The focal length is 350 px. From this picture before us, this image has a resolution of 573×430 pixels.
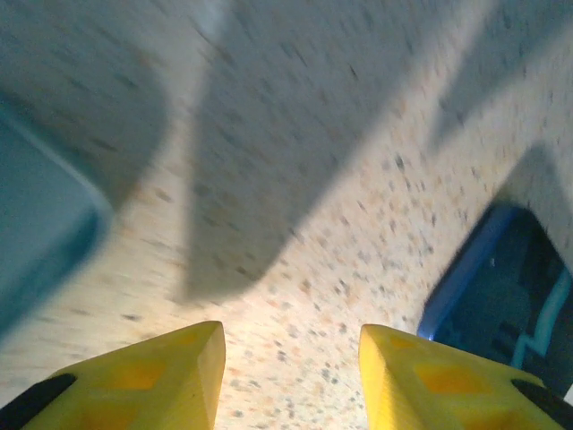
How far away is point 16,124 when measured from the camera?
6.9 centimetres

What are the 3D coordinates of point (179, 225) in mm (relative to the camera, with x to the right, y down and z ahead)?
(-28, 3, 90)

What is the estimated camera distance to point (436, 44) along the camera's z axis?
11.3 cm

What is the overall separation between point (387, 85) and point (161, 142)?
70mm

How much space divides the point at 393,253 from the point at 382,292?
15 millimetres

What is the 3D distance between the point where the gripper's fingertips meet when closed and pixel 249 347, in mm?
21

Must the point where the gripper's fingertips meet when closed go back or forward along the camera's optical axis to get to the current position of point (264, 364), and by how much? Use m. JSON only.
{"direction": "forward", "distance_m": 0.019}

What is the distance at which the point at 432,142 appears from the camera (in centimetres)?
12.2

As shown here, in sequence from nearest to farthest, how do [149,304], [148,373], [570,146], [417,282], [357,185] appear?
1. [148,373]
2. [149,304]
3. [357,185]
4. [417,282]
5. [570,146]

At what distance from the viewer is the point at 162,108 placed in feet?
0.270

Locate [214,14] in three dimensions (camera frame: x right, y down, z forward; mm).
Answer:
(-17, -48, 82)

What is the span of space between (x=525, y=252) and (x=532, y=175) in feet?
0.114

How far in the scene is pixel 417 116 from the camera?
0.382 feet

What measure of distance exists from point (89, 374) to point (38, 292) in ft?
0.089

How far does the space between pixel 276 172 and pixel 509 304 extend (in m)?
0.133

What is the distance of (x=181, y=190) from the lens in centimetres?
8.9

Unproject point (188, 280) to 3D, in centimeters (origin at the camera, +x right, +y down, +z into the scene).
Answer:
(-2.7, 1.8, 9.5)

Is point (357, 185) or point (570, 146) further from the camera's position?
point (570, 146)

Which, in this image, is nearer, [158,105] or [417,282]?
[158,105]

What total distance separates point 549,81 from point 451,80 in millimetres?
57

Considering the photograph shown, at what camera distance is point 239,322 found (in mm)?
105

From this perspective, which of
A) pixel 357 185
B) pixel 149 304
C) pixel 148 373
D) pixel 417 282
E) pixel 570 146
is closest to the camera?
pixel 148 373

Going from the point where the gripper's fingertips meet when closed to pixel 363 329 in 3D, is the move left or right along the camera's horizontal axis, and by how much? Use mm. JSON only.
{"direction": "right", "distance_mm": 18}

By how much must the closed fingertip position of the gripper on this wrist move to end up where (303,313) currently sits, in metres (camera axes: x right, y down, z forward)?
(0.004, -0.002, 0.022)

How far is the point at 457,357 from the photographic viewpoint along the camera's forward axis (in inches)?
2.73

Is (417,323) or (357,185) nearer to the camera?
(357,185)

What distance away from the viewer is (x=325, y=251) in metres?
0.113
